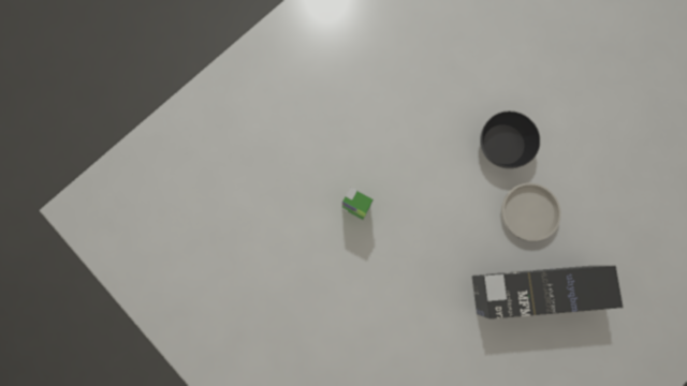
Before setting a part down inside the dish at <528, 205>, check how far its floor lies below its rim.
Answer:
1.0 centimeters
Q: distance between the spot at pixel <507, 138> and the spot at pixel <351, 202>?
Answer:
23.2 centimeters
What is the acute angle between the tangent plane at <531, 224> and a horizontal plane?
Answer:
0 degrees
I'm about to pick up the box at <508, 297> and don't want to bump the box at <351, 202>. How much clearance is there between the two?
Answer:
15.2 centimeters
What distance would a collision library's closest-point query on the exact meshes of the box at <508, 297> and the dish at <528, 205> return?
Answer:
3.6 centimeters
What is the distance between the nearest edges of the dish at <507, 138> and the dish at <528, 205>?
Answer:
2.1 centimeters
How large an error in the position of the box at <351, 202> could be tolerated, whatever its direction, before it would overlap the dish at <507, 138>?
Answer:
15.6 centimeters
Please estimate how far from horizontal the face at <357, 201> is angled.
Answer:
0 degrees
